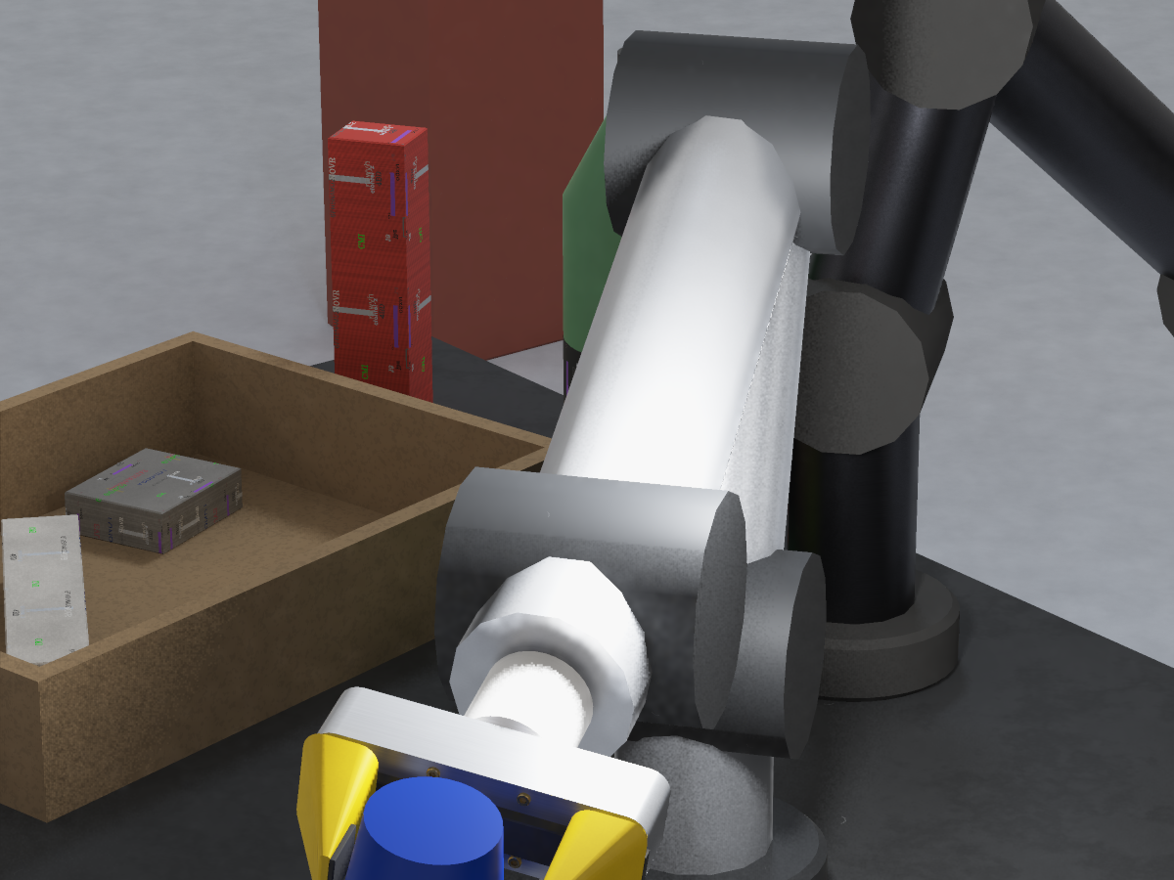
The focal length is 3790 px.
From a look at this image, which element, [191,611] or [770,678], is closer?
[770,678]

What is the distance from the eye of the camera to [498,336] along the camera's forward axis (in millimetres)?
4651

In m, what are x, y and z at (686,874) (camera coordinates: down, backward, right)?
(0.196, -1.705, 0.045)

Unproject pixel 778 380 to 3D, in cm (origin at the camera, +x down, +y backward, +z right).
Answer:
(-2.6, -167.7, 8.5)

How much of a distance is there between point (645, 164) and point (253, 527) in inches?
22.72

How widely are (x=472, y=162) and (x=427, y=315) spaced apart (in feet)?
7.455

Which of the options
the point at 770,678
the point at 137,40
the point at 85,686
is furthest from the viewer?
the point at 137,40

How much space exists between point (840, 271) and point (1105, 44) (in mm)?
4207

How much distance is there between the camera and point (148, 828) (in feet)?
5.992

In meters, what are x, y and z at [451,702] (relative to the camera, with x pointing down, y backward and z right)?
(0.136, -1.958, -0.070)

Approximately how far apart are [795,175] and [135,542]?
627mm

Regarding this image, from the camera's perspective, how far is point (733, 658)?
1.497 metres

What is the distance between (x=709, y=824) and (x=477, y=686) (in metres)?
0.297

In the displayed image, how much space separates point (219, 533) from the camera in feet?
7.099

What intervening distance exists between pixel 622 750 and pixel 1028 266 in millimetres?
3349

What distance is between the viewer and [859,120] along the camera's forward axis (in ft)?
5.585

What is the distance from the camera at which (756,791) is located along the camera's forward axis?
1.705m

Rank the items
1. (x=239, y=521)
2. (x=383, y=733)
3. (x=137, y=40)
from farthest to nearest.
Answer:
(x=137, y=40)
(x=239, y=521)
(x=383, y=733)

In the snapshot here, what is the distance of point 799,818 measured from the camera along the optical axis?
175.7 centimetres

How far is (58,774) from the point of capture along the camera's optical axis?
1.831 metres

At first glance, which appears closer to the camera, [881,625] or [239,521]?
[881,625]

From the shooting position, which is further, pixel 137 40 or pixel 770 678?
pixel 137 40

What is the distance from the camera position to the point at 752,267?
159.6cm
